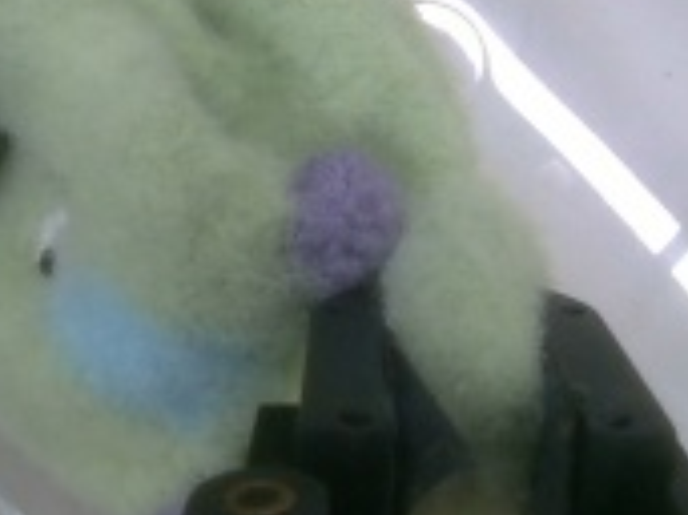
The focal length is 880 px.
**Question:** Need depth of the spot at (x=553, y=404) from the camera. Use cm. Leave out the unit.
**Answer:** 8

**Question:** Need depth of the spot at (x=452, y=179) from the camera. Use cm. Leave out the unit.
**Answer:** 9

**Question:** Need depth of the spot at (x=231, y=247) from the camera. Use cm. Leave out the unit.
**Answer:** 8

